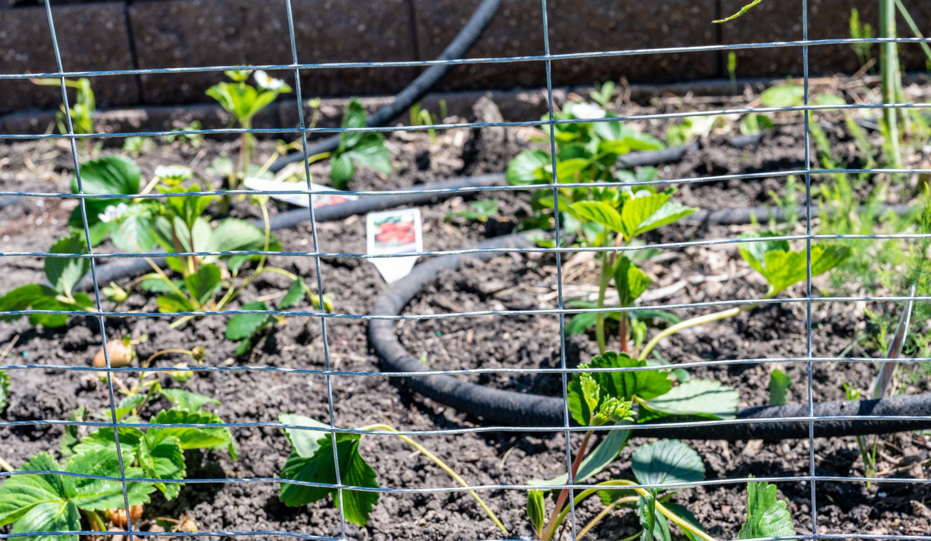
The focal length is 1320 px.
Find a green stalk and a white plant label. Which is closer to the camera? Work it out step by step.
Green stalk: at (443, 467), depth: about 99.0 cm
White plant label: at (297, 196), depth: about 148.4 cm
Depths: 99.0 < 148.4
Closer: green stalk
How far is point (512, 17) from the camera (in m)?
1.873
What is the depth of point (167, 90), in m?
1.985
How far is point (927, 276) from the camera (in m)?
1.041
